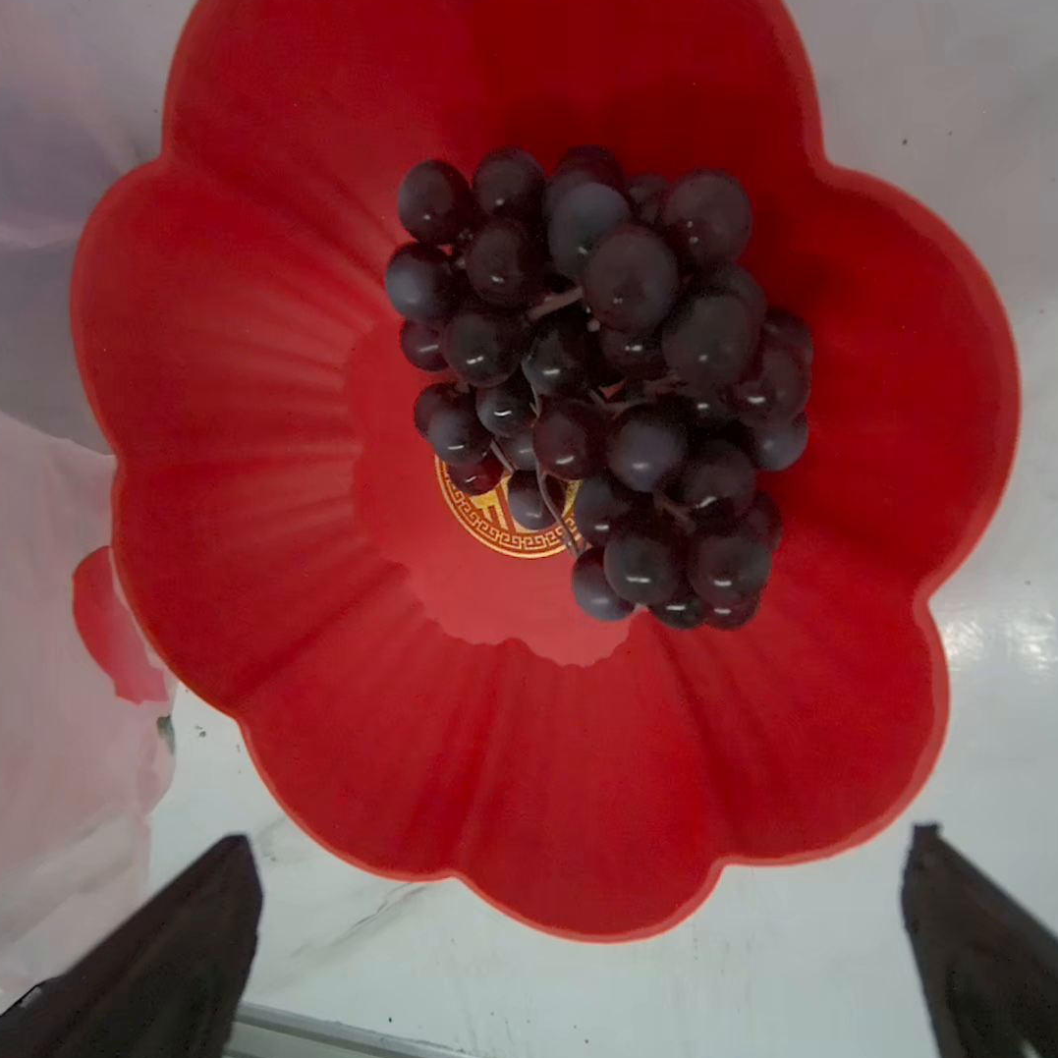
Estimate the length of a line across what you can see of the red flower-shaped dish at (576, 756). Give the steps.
Actual span ≈ 24.2 cm
Opposite edges: (110, 441), (1017, 441)
Span in pixels = 1017 - 110 = 907 px
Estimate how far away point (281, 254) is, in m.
0.199
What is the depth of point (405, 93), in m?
0.169
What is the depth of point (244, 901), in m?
0.093
